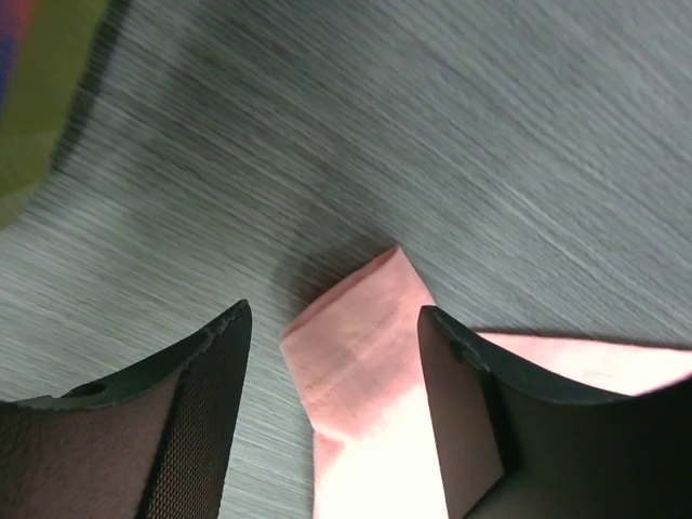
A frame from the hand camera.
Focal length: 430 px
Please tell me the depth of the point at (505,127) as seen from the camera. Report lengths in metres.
About 0.159 m.
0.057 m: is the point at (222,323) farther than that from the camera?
Yes.
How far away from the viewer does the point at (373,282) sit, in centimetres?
About 16.4 cm.
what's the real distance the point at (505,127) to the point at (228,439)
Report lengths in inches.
About 5.6 in.
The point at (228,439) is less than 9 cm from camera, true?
No.
